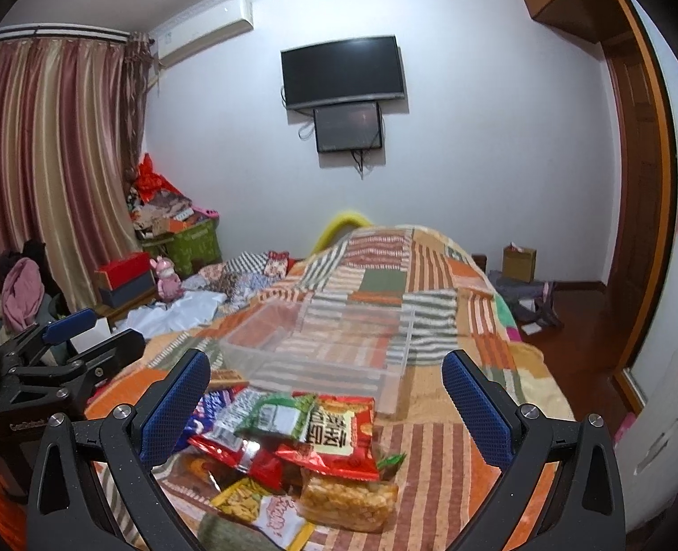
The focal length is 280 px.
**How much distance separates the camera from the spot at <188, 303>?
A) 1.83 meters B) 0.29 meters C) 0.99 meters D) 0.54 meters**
C) 0.99 meters

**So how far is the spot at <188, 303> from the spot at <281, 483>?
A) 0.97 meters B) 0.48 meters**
A) 0.97 meters

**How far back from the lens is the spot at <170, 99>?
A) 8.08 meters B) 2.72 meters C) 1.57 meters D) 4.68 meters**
C) 1.57 meters

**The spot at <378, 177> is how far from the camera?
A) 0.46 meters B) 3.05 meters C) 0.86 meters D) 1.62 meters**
D) 1.62 meters

